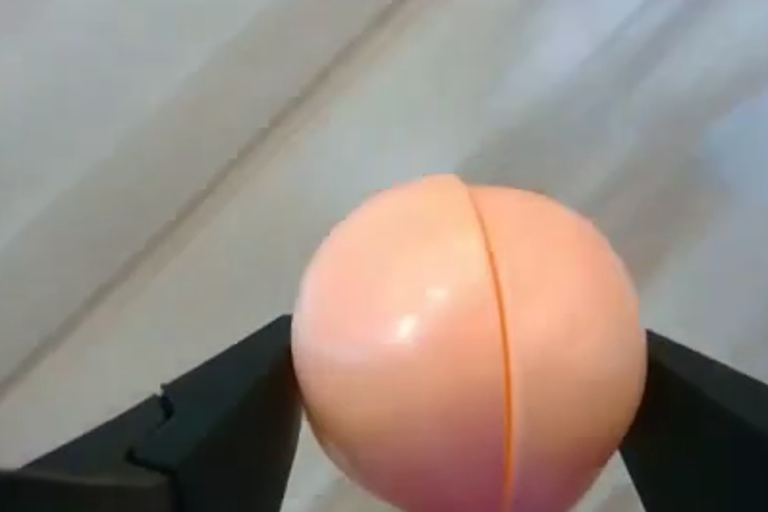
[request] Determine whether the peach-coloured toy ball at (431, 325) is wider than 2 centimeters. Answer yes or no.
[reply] yes
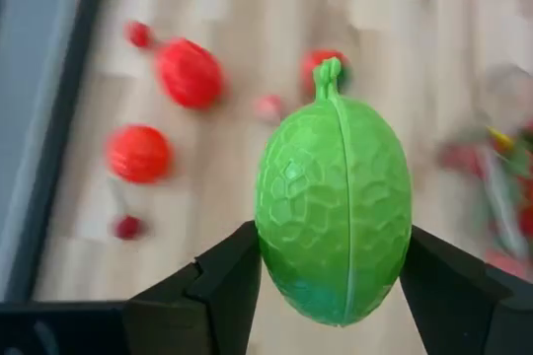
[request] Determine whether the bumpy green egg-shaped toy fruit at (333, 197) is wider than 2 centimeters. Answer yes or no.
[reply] yes
